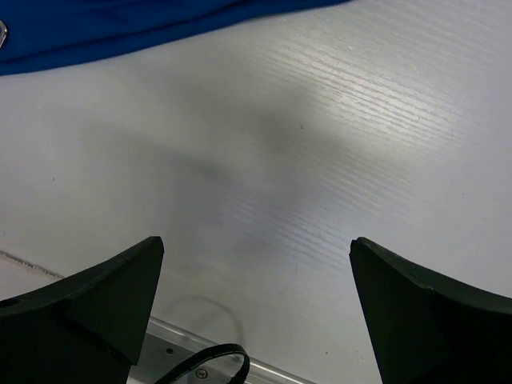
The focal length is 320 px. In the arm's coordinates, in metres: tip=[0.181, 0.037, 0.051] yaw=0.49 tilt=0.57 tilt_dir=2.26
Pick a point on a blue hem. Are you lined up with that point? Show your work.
Blue hem: at (121, 33)
Spot straight below the gripper: (269, 197)
Error right in the picture ≈ -0.090 m
Error up in the picture ≈ 0.103 m
Picture right, in the arm's axes = (cos(yaw), sin(yaw)) = (cos(0.49), sin(0.49)) = (0.882, 0.471)
Picture up, in the arm's axes = (-sin(yaw), cos(yaw)) = (-0.471, 0.882)
Move = error right × picture right + error up × picture up = -0.090 × (0.882, 0.471) + 0.103 × (-0.471, 0.882) = (-0.128, 0.048) m
Target = tip + move = (0.181, 0.037) + (-0.128, 0.048) = (0.053, 0.085) m
Length of the move = √((-0.128)² + 0.048²) = 0.137 m
Lined up (within 0.02 m)? 0.137 ≥ 0.02, so no
